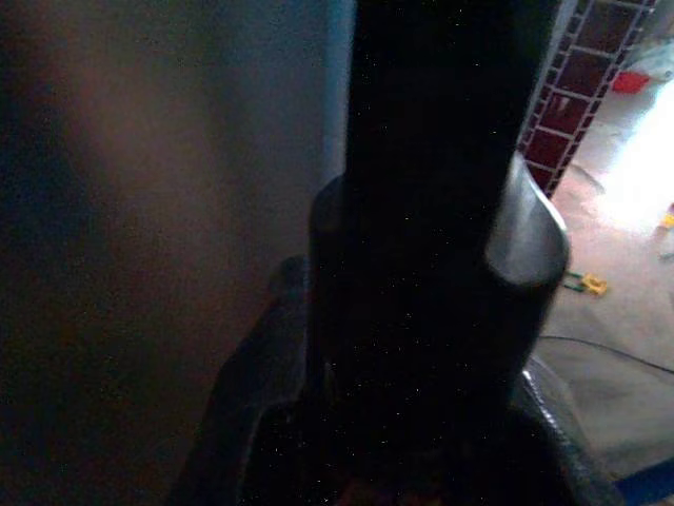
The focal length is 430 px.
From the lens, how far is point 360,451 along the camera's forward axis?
0.067 metres

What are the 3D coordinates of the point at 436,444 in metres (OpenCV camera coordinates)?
(0.015, 0.028, 0.064)

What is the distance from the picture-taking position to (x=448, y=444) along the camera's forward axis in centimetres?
6.3

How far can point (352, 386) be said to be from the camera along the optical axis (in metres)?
0.061

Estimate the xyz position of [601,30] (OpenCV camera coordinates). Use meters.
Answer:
(0.290, -0.245, 0.468)

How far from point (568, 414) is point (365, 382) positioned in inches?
1.12

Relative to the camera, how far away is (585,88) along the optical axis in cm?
50.6

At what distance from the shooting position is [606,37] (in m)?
0.469

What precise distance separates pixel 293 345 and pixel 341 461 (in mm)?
20

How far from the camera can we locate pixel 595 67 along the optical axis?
1.606ft

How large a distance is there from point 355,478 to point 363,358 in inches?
0.91

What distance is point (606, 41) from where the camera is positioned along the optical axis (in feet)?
1.547

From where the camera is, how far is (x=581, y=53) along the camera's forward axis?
0.489 m

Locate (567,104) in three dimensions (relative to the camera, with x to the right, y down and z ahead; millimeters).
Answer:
(284, -184, 528)

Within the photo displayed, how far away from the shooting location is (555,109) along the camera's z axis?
53.8 cm

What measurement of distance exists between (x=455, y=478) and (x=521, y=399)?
1.5 centimetres
